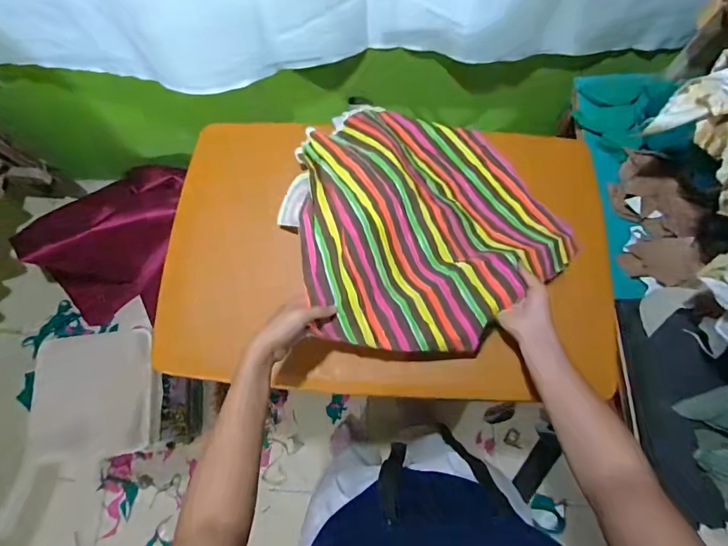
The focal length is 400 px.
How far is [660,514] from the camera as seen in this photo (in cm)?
35.9

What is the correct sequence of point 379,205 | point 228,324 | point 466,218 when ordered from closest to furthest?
point 379,205 < point 466,218 < point 228,324

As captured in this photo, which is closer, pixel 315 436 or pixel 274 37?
pixel 274 37

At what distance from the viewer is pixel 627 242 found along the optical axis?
794 mm

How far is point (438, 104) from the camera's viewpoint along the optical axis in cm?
116.1

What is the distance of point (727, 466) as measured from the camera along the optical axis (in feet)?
2.211

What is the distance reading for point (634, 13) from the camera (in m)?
0.844

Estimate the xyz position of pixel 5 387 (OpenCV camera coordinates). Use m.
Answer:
(-1.281, 0.409, 1.436)

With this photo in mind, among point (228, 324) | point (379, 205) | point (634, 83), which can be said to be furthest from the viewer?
point (634, 83)

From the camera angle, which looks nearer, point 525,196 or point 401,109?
point 525,196

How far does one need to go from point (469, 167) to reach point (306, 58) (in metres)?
0.455

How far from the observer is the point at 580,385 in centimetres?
48.3

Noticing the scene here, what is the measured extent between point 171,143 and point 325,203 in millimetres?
1161

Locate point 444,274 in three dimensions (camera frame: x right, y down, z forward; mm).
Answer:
(121, 3, 603)

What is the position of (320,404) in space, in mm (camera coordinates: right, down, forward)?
(-144, 431, 1312)

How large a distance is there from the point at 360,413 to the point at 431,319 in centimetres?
83.3

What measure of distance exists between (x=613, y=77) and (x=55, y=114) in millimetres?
1512

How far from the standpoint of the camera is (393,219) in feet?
2.001

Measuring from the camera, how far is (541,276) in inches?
24.73

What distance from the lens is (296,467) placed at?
50.43 inches

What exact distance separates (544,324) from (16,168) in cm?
159.5

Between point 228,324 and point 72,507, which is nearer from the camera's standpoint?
point 228,324

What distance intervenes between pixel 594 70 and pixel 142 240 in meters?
1.499
